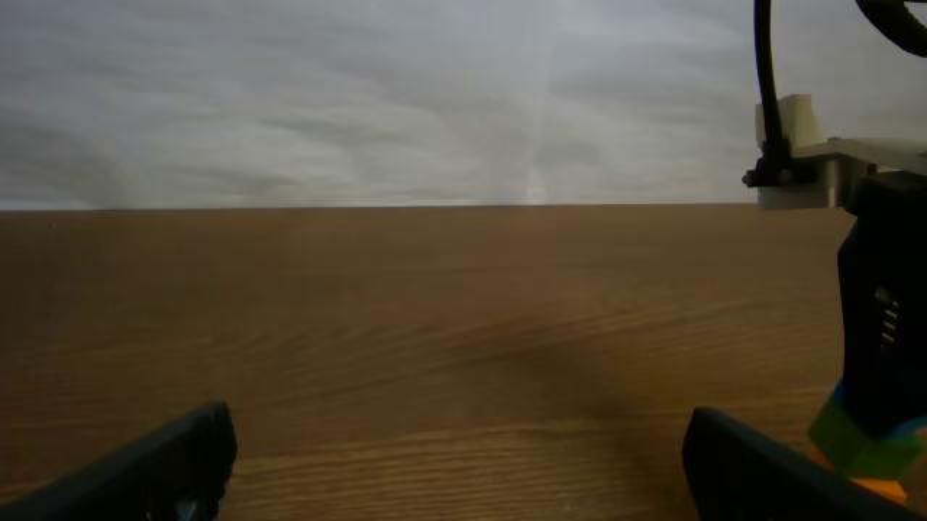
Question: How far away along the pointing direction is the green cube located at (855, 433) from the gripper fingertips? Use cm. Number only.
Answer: 9

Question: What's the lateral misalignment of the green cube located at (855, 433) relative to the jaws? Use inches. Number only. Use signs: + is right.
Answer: 7

